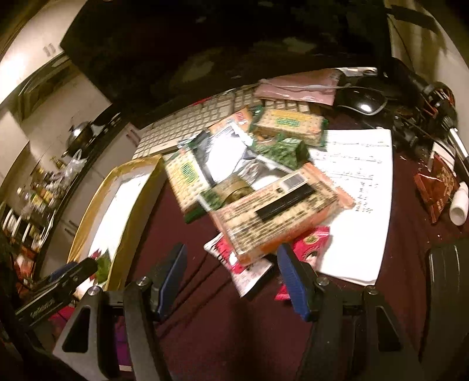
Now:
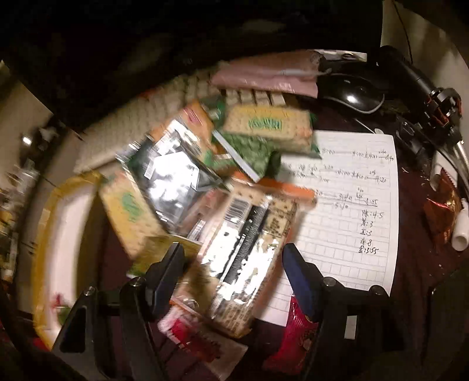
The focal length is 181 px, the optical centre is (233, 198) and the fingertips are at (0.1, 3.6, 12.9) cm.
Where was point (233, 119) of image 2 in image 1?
[266, 118]
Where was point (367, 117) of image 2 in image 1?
[372, 119]
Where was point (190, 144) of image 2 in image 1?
[237, 135]
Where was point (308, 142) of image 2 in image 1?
[316, 136]
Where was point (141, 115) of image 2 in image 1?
[197, 116]
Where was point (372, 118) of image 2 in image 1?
[376, 118]
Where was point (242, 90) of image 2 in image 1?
[278, 101]
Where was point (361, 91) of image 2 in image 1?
[367, 98]
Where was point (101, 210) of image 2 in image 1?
[161, 179]
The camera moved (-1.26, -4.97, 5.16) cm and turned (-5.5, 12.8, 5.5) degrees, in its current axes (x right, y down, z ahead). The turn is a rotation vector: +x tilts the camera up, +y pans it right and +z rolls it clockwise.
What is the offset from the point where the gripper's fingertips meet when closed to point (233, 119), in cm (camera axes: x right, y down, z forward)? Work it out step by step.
Same point in image 1: (266, 118)
Lens distortion: too large to triangulate
Estimated depth ≈ 16.3 cm
Right of the camera ≈ 0.0 cm
Down from the camera ≈ -7.6 cm
Offset = (right, down, depth) - fingertips = (0.0, -7.6, 16.3) - (0.1, 3.6, 12.9) = (-0.1, -11.2, 3.4) cm
Is that point where the fingertips would close? no
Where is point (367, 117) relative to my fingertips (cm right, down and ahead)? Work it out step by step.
Same point in image 1: (372, 119)
Lens distortion: too large to triangulate
Estimated depth ≈ 13.7 cm
Right of the camera ≈ 14.1 cm
Down from the camera ≈ -8.4 cm
Offset = (right, down, depth) - fingertips = (14.1, -8.4, 13.7) - (0.1, 3.6, 12.9) = (14.0, -12.0, 0.8) cm
Is that point where the fingertips would close? no
